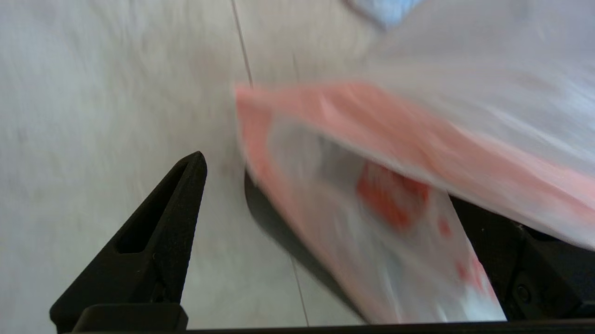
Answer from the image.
Query: Of pixel (198, 257) and pixel (42, 203), which has the smaller depth?
Result: pixel (42, 203)
Query: What depth does the camera see pixel (172, 146) at? Give it in mm. Number only.
Result: 334
Query: At what distance from the camera does pixel (328, 302) appear? Give it in mm. Number only.
Result: 483
Query: How far off is pixel (70, 76) from whoever took this picture? Give it in mm. Number only.
Result: 279
